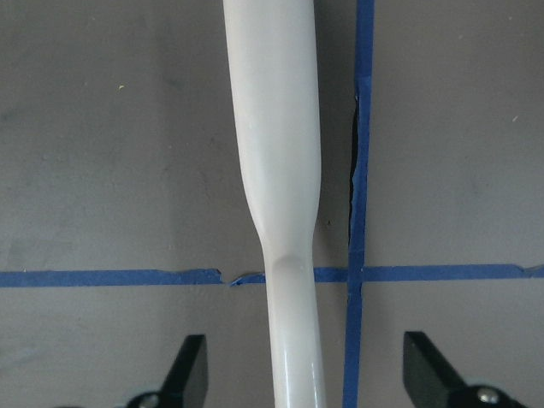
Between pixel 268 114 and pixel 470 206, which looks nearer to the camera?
pixel 268 114

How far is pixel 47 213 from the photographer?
231mm

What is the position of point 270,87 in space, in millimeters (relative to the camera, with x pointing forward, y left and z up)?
(171, 1, 50)

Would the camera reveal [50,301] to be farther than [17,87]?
Yes

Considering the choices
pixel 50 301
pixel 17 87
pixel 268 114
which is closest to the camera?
pixel 268 114

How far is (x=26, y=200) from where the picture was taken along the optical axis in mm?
229

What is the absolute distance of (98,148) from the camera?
225 millimetres

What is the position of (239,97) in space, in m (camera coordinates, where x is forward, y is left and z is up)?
(0.175, 0.015, 0.047)

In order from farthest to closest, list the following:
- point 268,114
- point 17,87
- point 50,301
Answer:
point 50,301, point 17,87, point 268,114

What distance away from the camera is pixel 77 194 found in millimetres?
230

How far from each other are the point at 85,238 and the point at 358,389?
0.650 feet

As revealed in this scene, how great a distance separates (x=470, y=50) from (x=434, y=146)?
57 millimetres

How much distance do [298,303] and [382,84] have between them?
0.13 meters

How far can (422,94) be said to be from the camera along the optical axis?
8.94 inches

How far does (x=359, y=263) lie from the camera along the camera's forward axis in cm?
24.4

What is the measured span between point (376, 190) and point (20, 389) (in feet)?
0.84

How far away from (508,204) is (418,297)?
79mm

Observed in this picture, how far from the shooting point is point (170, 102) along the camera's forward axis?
0.22 meters

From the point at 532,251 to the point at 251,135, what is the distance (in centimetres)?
19.7

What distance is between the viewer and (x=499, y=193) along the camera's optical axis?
0.24 m

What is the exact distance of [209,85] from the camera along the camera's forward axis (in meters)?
0.22

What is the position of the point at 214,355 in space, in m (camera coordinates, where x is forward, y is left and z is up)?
(0.252, 0.037, -0.096)

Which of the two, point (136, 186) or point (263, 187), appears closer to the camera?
point (263, 187)
